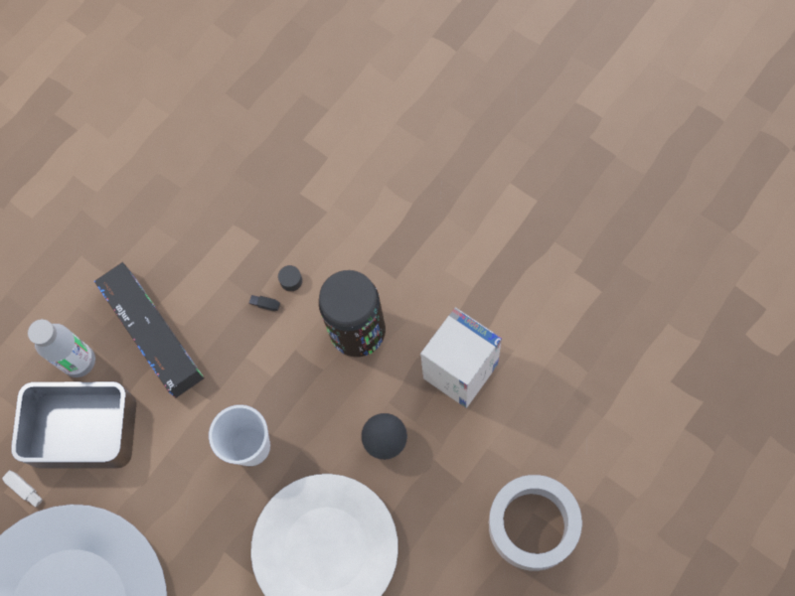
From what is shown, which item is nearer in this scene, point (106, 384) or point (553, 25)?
point (106, 384)

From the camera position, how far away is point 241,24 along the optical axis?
150.7 centimetres

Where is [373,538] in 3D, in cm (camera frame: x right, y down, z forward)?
(-2.9, 29.1, 125.4)

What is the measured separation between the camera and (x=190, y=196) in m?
1.42

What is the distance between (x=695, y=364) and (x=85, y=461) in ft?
2.50

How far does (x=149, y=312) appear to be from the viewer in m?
1.33

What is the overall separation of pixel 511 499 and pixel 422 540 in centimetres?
12.0

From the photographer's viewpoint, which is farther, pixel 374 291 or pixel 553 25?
pixel 553 25

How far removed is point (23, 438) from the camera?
129.4 centimetres

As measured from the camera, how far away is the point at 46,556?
1.27 m

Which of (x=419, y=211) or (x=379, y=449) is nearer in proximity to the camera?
(x=379, y=449)

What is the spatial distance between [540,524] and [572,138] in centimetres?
52.3

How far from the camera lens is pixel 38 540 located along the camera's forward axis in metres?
1.27

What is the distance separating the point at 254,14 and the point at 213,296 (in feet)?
1.43

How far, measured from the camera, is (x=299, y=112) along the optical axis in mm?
1456

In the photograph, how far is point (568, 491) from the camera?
1221 mm

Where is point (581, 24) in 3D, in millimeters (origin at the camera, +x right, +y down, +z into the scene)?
(262, -389, 1478)
